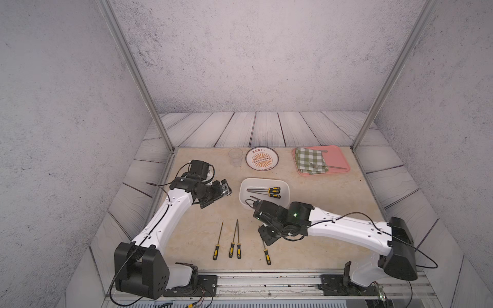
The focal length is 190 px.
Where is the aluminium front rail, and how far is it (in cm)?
(281, 286), 75.9 cm
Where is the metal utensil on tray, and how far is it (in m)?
(314, 165), 1.125 m
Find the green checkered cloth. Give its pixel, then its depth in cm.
(303, 157), 116.7 cm
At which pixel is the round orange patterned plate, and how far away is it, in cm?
(261, 158), 117.9 cm
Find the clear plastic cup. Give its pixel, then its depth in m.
(235, 155), 1.149 m
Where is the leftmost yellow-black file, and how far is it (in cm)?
(216, 253), 82.0 cm
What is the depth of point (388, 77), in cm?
92.0
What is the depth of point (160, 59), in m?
0.87
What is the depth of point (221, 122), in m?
1.13
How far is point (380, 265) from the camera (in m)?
0.48
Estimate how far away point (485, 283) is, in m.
0.57
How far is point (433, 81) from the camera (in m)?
0.72
